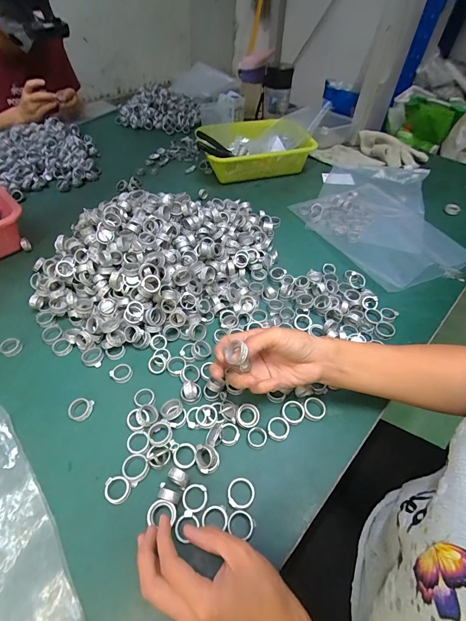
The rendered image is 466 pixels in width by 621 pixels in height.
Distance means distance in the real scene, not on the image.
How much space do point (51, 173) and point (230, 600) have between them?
881mm

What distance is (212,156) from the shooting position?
0.713 metres

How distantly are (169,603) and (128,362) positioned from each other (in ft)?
0.865

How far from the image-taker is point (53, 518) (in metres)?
0.313

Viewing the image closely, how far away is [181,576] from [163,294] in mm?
311

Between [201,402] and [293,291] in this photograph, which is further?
[293,291]

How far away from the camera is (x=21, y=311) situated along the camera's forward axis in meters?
0.489

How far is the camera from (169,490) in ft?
1.037

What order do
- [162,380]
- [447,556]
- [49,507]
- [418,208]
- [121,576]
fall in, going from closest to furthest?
[447,556] → [121,576] → [49,507] → [162,380] → [418,208]

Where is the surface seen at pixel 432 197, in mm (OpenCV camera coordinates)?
(432, -244, 674)

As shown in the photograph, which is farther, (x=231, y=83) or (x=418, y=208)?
(x=231, y=83)

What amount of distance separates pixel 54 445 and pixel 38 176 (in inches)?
26.05

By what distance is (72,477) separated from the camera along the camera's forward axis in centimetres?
34.1

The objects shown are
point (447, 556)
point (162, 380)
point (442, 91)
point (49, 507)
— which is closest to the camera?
point (447, 556)

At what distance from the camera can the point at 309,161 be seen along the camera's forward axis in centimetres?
85.5

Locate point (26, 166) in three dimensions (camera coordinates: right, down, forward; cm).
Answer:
(-50.0, -34.9, 75.4)

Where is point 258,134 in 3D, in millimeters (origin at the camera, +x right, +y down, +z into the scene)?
(70, -474, 839)

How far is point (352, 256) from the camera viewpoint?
0.562 metres

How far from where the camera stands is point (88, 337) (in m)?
0.438

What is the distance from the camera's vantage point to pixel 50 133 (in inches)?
34.57

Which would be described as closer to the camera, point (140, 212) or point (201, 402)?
point (201, 402)

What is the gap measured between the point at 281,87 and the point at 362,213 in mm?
457

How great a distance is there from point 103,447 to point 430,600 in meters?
0.323
